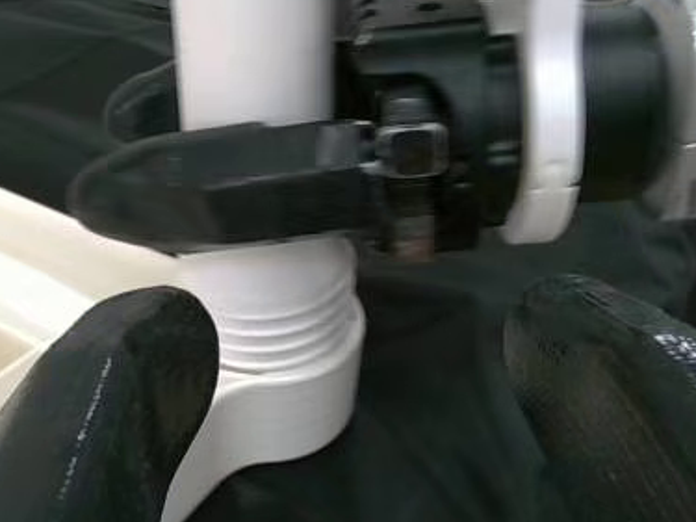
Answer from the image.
i need the depth for the spot at pixel <628, 366>
No need to be exact.

Approximately 7 centimetres.

Camera-wise, the spot at pixel <140, 90> or the spot at pixel <372, 216>, which is closer?

The spot at pixel <372, 216>.

Which of these is closer to the viewer: the spot at pixel <641, 413> or the spot at pixel <201, 173>?

The spot at pixel <641, 413>.

